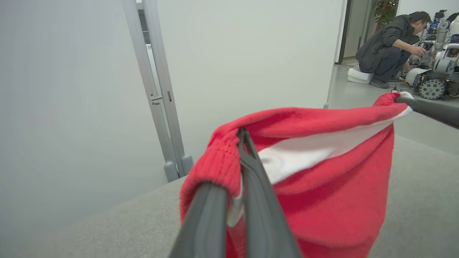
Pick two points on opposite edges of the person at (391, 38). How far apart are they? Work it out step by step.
Physical span ≈ 53.1 cm
Edges: (382, 27), (408, 58)
Span in the image = √((408 − 382)² + (58 − 27)²) = 40 px
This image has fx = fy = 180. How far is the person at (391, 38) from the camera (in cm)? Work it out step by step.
Depth = focal length × physical span ÷ span in the image = 180 × 53.1 ÷ 40 = 238.9 cm
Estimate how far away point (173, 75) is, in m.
0.578
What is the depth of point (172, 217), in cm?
28.8
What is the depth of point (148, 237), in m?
0.259
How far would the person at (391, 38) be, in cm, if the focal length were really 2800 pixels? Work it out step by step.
Depth = focal length × physical span ÷ span in the image = 2800 × 53.1 ÷ 40 = 3717.0 cm
